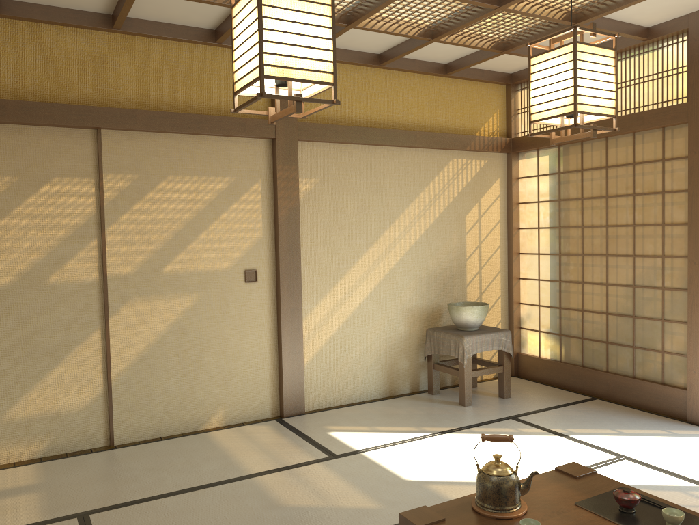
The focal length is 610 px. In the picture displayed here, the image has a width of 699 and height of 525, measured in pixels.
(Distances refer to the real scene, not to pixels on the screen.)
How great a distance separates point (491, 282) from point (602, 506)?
369cm

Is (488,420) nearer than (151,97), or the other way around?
(151,97)

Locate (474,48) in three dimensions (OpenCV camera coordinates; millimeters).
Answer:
(1058, -1802, 5113)

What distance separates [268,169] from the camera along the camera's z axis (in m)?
4.82

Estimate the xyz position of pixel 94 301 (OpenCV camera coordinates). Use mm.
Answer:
(-1786, 270, 4240)

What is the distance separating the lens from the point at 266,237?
4.83m

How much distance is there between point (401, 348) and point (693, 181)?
267 cm

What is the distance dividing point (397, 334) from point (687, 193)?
257cm

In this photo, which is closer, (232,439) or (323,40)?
(323,40)

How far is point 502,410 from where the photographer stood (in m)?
4.90

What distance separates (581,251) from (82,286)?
4.12m

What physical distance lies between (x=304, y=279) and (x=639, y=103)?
3.05 metres

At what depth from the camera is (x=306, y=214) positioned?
499 centimetres

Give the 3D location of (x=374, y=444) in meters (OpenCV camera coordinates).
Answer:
(0.17, 1.26, 4.18)

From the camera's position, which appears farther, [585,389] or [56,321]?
[585,389]

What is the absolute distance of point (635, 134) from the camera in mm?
4900

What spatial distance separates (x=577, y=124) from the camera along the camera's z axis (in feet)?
6.92

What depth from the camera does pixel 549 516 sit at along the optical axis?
236 cm

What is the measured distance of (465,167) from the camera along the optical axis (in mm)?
5789

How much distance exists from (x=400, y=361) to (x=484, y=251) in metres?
1.40

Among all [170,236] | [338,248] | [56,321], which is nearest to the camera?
[56,321]

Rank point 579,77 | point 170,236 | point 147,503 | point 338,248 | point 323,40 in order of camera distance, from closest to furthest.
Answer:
point 323,40, point 579,77, point 147,503, point 170,236, point 338,248

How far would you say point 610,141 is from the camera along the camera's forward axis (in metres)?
5.10
